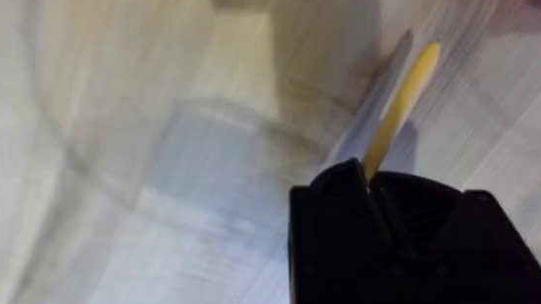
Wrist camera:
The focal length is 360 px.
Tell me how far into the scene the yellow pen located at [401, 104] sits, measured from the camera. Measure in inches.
6.9 inches

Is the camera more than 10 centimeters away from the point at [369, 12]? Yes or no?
yes

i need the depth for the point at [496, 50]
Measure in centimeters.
20.3 centimeters

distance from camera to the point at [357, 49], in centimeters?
19.9 centimeters

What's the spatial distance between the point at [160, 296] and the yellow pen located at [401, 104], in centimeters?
21.1 centimeters

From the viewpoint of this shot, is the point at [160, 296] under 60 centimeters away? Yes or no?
yes

